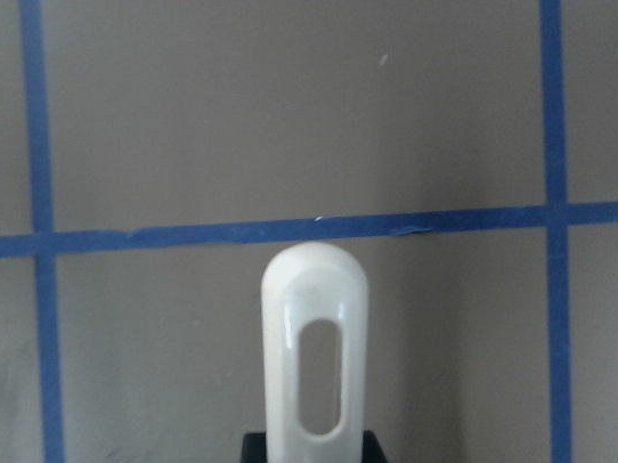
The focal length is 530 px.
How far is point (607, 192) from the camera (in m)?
0.239
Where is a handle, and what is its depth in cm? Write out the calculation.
Pixel: (315, 282)
Endpoints: (266, 394), (363, 394)
Apparent size = 363 - 266 = 97 px
Physical size ≈ 2.5 cm
Distance = focal length × physical size / apparent size = 530 × 2.5 / 97 = 13.7 cm
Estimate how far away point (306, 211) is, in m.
0.243
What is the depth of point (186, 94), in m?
0.241
